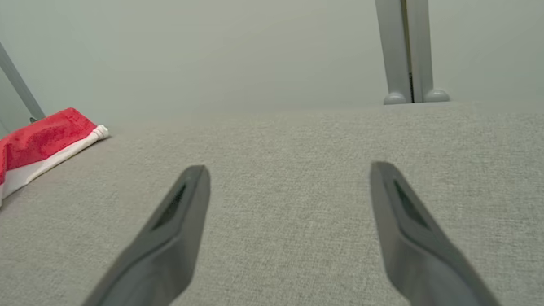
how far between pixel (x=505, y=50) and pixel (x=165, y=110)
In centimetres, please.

69.4 cm.

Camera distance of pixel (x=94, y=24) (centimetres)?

87.7 cm.

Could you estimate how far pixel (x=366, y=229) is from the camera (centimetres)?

25.8 cm.

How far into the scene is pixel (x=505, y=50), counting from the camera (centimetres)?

58.9 cm.

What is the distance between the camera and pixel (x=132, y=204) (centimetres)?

36.2 cm.

